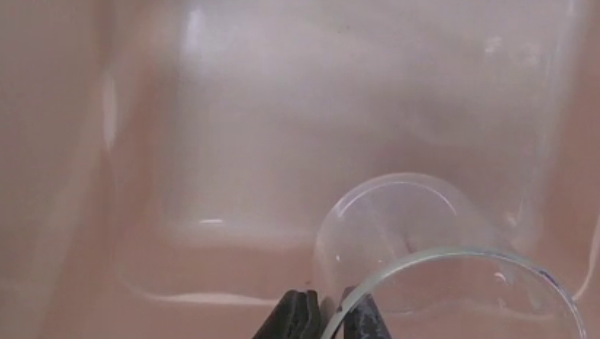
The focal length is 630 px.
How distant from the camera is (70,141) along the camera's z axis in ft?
0.609

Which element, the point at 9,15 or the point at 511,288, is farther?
the point at 511,288

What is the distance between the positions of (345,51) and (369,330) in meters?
0.154

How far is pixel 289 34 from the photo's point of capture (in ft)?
0.793

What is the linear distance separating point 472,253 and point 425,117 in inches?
2.73

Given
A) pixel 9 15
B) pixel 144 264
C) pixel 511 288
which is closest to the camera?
pixel 9 15

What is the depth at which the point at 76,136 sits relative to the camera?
19.1cm

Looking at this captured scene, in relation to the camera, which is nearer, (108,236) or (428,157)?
(108,236)

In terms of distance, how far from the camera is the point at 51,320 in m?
0.172

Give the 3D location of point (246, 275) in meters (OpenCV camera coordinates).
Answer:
(-0.020, 0.041, 0.243)

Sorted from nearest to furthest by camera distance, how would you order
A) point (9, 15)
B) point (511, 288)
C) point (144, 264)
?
point (9, 15)
point (511, 288)
point (144, 264)

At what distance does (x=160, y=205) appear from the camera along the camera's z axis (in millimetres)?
255

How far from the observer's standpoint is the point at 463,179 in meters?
0.261

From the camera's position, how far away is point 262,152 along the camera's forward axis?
0.833 ft

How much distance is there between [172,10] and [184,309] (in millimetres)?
108

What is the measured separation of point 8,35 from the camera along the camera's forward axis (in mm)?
142

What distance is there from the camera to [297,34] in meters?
0.242

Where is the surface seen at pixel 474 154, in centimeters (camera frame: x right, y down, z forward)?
(7.4, -0.6, 25.8)

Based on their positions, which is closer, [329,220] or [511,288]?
[511,288]

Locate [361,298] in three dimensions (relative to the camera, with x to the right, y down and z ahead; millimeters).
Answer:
(13, 27, 131)

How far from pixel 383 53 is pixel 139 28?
0.091 meters

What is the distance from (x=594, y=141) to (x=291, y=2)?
12.8 centimetres

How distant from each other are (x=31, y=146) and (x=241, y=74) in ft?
0.335
